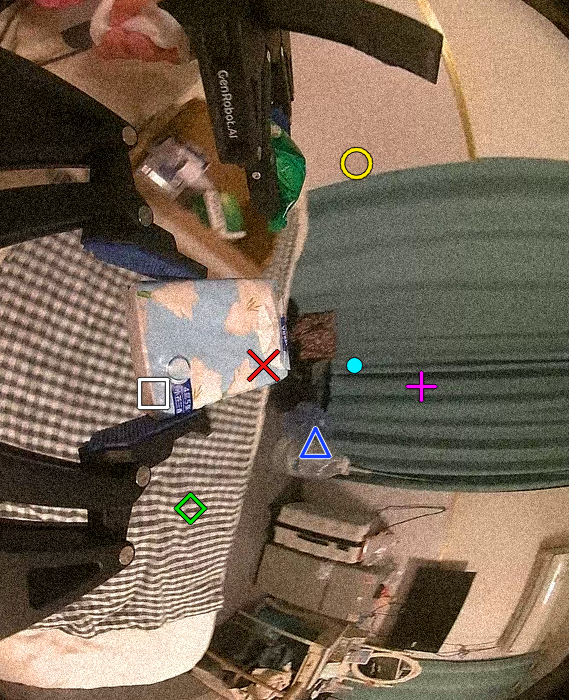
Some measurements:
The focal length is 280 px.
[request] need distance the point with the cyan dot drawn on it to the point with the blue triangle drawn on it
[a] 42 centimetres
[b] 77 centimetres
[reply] [b]
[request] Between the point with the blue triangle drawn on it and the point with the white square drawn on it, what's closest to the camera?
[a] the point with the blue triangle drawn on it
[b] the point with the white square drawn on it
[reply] [b]
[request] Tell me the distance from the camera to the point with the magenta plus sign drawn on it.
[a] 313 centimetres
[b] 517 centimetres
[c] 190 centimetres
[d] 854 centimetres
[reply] [c]
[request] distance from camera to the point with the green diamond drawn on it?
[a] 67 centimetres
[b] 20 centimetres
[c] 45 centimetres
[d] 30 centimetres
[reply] [c]
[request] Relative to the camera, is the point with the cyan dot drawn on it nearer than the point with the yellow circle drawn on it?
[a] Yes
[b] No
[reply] [b]
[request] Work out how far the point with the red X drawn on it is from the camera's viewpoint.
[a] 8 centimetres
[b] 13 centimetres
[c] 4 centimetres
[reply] [b]
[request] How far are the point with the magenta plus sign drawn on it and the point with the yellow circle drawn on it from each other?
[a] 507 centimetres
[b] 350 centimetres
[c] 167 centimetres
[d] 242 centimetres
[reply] [c]
